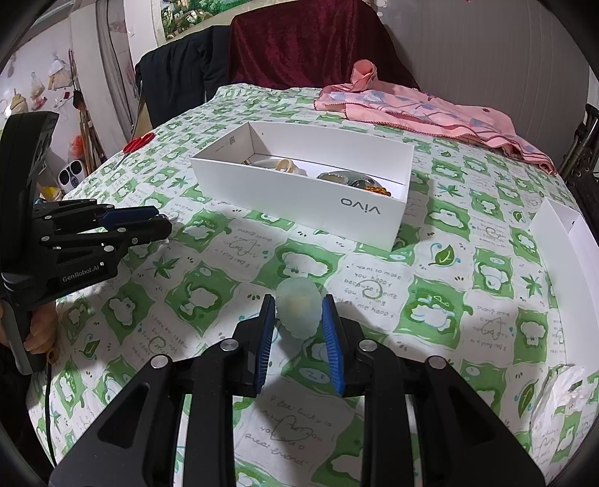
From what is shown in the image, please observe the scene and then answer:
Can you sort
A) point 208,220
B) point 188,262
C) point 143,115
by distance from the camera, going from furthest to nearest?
point 143,115, point 208,220, point 188,262

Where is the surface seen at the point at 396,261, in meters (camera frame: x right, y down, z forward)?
(0.068, 0.011, 0.148)

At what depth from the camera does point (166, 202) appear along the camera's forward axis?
0.219 meters

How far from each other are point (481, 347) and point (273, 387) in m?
0.126

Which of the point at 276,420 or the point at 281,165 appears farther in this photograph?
the point at 281,165

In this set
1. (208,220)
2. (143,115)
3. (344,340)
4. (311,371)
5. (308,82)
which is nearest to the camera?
(344,340)

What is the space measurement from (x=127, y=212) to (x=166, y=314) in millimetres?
98

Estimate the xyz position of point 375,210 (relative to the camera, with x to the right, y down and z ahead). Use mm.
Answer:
(48, -22, 137)

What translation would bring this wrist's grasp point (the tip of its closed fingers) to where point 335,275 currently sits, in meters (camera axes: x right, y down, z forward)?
(0.023, -0.017, 0.017)

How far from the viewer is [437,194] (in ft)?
0.635

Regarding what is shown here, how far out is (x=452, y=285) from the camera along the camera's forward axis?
0.130 meters

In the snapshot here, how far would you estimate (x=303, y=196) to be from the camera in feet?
0.518

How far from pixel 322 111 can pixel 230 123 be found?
0.170 metres

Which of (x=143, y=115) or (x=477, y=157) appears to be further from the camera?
(x=143, y=115)

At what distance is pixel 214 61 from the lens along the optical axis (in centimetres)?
64.1

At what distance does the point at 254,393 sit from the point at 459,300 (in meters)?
0.135

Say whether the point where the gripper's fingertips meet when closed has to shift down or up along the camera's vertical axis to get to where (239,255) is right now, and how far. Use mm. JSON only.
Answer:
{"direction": "up", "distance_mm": 29}

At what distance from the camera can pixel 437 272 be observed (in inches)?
5.43

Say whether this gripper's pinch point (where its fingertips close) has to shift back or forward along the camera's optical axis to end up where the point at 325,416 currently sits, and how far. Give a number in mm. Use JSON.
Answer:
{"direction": "back", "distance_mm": 39}

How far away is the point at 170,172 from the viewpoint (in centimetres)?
26.6

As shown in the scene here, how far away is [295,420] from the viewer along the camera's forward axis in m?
0.090

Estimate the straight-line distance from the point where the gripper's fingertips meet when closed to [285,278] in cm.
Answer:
2.6

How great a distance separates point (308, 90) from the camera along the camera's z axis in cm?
48.2

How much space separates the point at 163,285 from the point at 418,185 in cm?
24.6

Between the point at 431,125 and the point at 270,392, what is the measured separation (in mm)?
406

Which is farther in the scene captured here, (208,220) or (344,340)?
(208,220)

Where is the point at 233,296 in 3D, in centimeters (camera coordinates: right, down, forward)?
(-4.1, 3.3, 14.1)
